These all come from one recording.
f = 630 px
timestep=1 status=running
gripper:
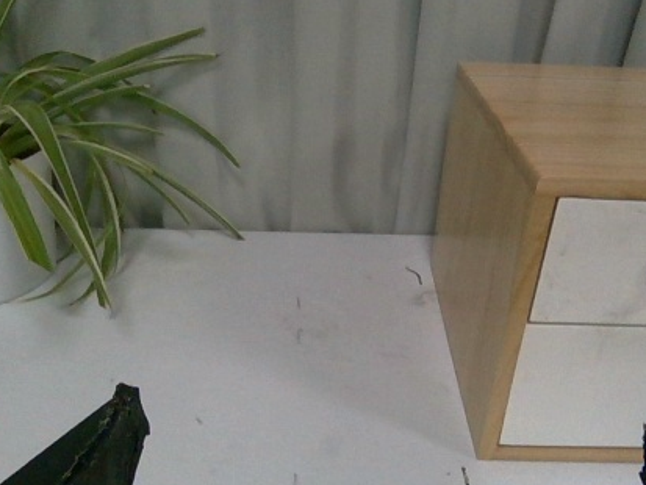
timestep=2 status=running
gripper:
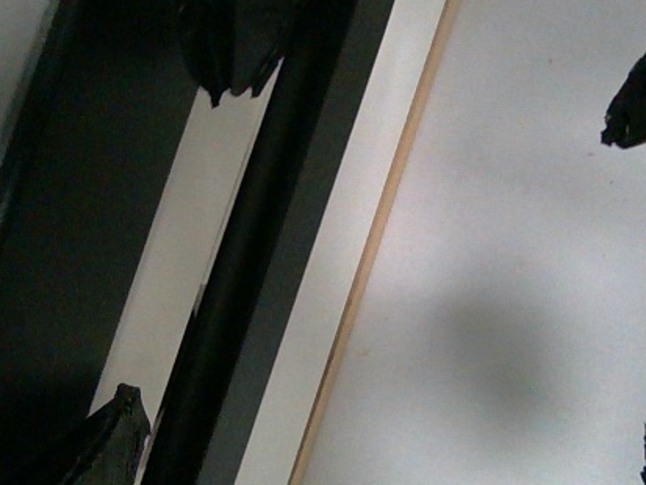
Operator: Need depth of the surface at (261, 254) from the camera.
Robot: 81 mm.
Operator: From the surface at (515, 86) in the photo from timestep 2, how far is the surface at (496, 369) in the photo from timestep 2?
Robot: 103 mm.
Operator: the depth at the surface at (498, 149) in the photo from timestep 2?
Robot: 229 mm.
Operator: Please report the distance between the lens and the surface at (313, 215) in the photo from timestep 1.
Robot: 698 mm.
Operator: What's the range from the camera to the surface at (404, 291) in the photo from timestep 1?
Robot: 606 mm.
